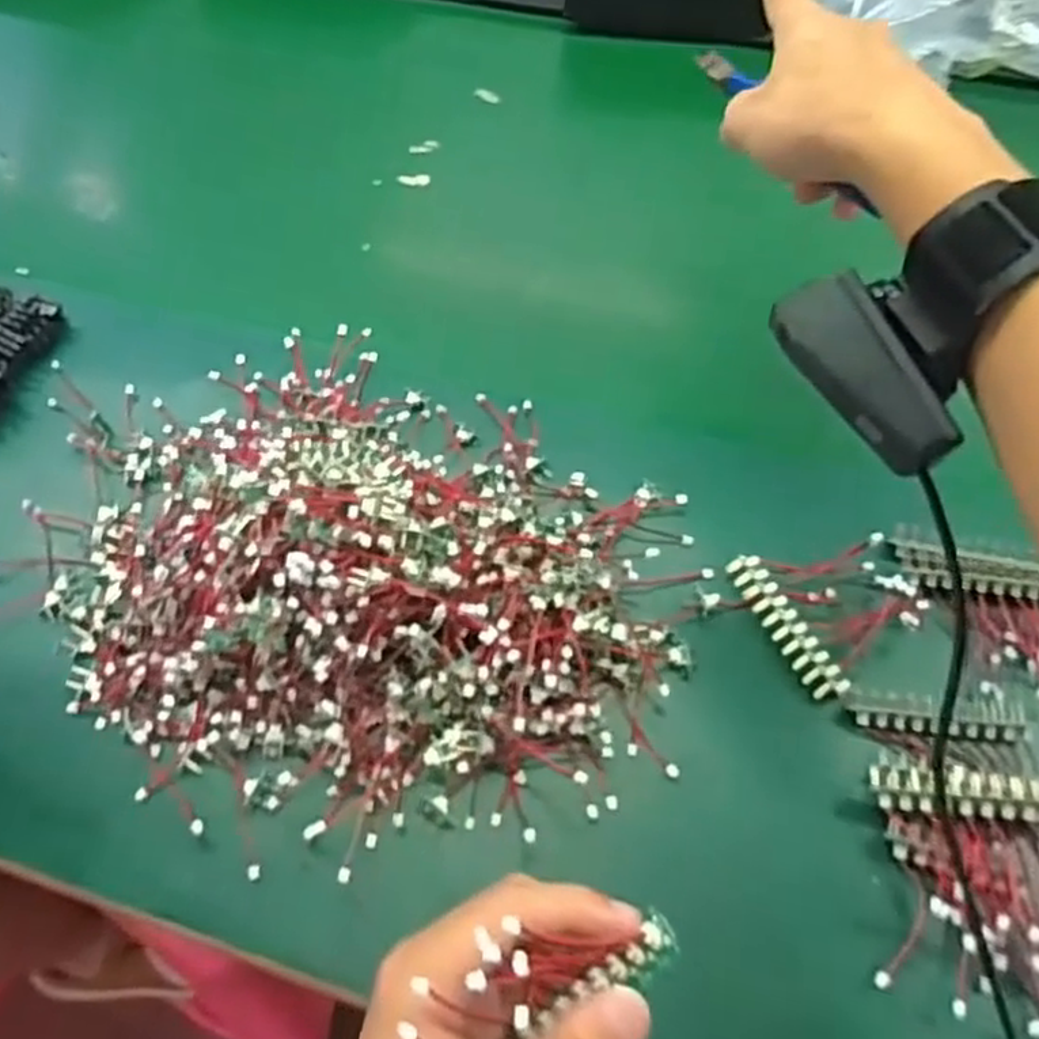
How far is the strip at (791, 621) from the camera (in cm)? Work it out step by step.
Opposite edges: (735, 558), (838, 699)
Actual span ≈ 8.1 cm
Apparent span = √((838 - 735)² + (699 - 558)²) = 175 px
Focal length ≈ 930 px
Depth = focal length × actual span / apparent span = 930 × 8.1 / 175 = 43.0 cm
